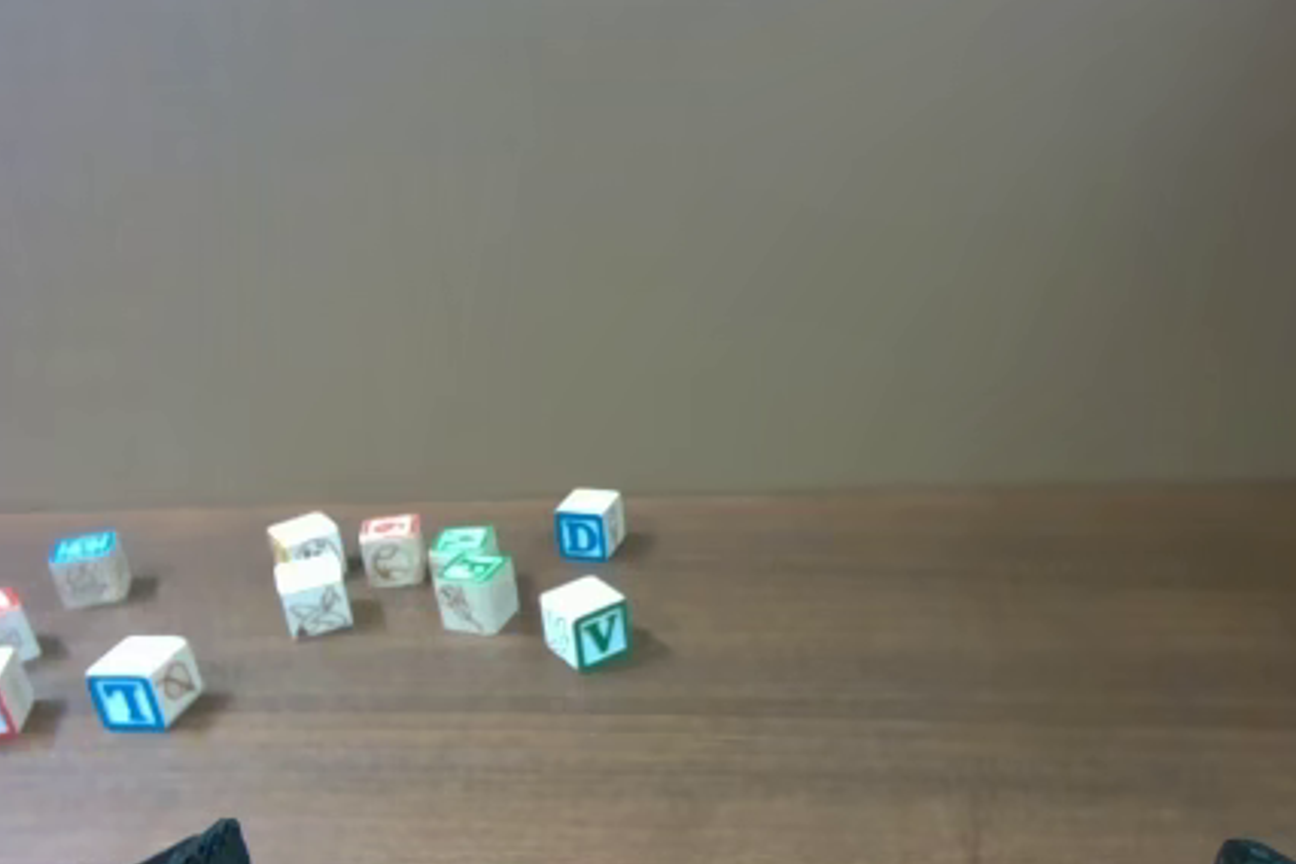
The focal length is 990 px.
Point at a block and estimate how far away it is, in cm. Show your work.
Pixel: (144, 679)
Edge pixels: (144, 637), (144, 728)
Apparent size = 728 − 637 = 91 px
Actual size ≈ 4.0 cm
Distance = focal length × actual size / apparent size = 990 × 4.0 / 91 = 43.5 cm
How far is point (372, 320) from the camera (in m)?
0.594
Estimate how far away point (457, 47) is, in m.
0.524
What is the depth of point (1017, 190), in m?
0.546
